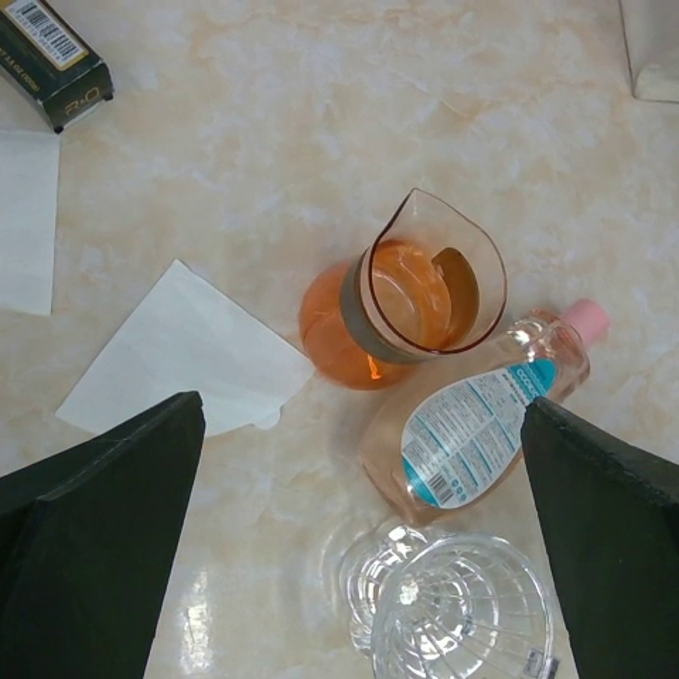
1. Keeping the bottle label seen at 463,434 where it is, which way must the small dark box seen at 38,50 be moved to reach it, right or left?
right
2. Is the bottle label narrow enough to fit between fingers with a 5 inches opening?
yes
3. Which is it in the photo: is the small dark box seen at 38,50 up or down from the bottle label?
up
